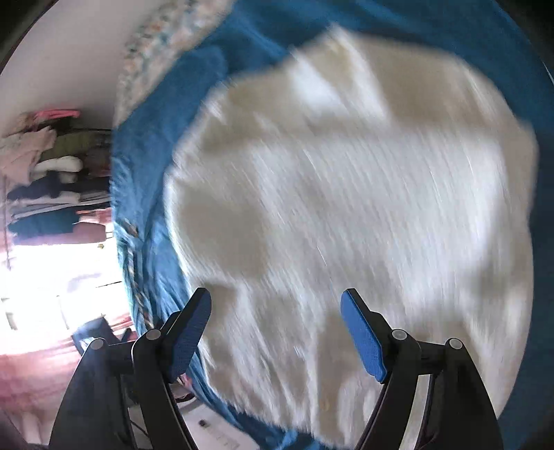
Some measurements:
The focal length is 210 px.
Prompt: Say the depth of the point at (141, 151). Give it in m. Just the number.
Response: 0.279

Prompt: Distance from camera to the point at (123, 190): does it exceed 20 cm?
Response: yes

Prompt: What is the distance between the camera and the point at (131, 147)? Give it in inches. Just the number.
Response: 12.2

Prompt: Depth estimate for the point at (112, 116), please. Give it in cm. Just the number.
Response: 40.9

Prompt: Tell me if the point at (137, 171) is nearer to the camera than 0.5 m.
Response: yes

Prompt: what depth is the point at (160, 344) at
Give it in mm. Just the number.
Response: 63

